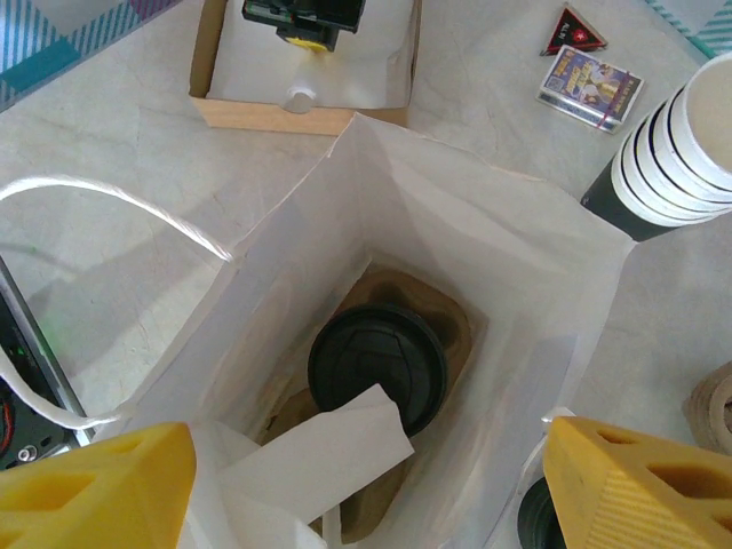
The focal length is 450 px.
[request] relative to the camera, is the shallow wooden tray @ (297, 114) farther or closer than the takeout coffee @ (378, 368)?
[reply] farther
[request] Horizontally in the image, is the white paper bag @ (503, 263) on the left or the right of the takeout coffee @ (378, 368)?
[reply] right
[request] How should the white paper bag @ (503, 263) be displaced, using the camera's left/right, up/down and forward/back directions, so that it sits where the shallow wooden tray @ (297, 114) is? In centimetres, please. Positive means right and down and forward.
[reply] (-13.4, -14.9, 19.9)
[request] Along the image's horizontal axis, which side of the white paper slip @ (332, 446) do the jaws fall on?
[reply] right
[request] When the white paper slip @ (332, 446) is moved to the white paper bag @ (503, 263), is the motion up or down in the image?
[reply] up
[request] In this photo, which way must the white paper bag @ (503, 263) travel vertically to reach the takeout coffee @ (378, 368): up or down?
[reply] down
